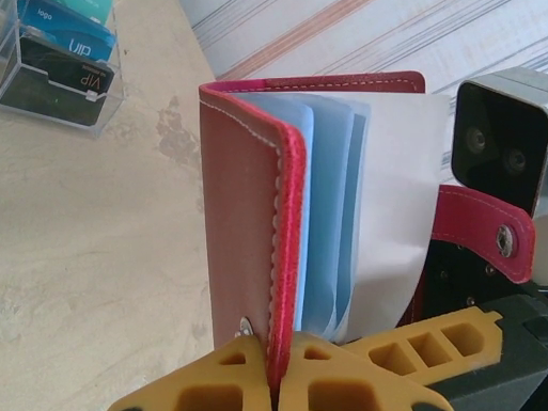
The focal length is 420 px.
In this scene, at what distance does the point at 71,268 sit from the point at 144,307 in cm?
7.9

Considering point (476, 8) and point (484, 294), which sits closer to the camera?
point (484, 294)

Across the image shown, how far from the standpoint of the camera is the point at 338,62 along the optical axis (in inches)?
27.56

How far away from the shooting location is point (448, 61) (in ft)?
2.120

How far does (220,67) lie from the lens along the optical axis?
30.16 inches

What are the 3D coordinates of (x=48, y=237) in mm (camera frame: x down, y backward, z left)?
(25, -318, 174)

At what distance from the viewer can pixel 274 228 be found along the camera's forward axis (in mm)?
74

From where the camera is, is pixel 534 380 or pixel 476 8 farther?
pixel 476 8

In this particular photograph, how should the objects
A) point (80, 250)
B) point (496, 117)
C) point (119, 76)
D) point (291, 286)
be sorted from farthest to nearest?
1. point (119, 76)
2. point (80, 250)
3. point (496, 117)
4. point (291, 286)

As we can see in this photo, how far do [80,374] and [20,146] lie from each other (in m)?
0.183

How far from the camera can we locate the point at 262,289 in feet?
0.274

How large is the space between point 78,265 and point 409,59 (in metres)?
0.574

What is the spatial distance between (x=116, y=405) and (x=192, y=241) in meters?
0.417

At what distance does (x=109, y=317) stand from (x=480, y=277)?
28.8 cm

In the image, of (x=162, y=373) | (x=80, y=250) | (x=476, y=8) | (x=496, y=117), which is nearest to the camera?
(x=496, y=117)

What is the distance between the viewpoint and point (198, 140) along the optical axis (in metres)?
0.578

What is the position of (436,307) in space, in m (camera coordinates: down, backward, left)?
(0.042, -0.172, -0.067)

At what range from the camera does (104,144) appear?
41.2 cm

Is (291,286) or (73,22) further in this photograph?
(73,22)

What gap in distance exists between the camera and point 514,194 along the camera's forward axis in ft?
0.473

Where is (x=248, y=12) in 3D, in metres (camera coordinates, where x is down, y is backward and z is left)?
(-0.343, -0.734, 0.045)

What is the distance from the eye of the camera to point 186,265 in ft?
1.473

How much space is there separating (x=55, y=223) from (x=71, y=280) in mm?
47
